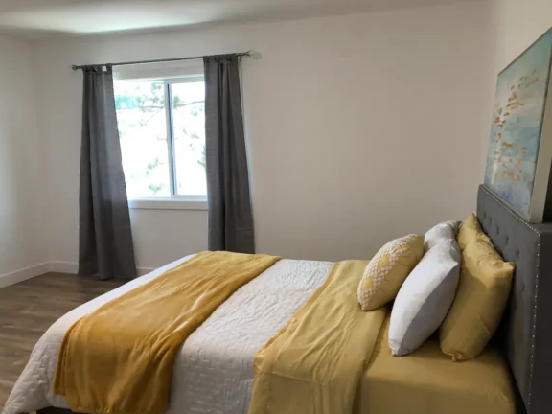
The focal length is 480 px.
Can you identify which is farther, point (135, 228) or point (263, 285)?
point (135, 228)

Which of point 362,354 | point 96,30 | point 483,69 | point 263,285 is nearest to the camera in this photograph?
point 362,354

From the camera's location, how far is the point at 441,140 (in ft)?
12.7

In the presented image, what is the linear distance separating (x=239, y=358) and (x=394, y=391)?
59cm

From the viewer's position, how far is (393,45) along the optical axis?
3861 mm

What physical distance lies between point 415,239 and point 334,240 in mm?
1885

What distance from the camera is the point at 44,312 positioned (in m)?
3.91

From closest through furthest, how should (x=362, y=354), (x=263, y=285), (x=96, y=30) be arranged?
(x=362, y=354) < (x=263, y=285) < (x=96, y=30)

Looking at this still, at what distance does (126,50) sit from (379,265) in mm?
3481

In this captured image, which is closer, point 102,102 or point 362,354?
point 362,354

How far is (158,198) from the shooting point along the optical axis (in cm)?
475

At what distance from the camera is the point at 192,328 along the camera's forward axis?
6.81 feet

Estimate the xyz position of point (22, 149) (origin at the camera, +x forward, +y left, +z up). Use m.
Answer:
(4.85, 2.55, 0.58)

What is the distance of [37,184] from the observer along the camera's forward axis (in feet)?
16.5

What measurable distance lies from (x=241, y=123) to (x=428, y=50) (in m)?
1.65

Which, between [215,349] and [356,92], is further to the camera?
[356,92]

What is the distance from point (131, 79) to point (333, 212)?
2304 millimetres

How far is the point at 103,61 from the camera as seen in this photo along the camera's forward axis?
15.2ft

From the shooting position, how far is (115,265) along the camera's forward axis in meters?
4.81

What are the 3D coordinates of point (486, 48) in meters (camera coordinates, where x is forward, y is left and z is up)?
(3.51, -1.54, 1.16)

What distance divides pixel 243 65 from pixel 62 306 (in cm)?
257

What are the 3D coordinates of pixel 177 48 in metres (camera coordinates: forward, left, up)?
(4.39, 0.90, 1.45)

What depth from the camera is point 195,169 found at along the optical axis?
4676 millimetres
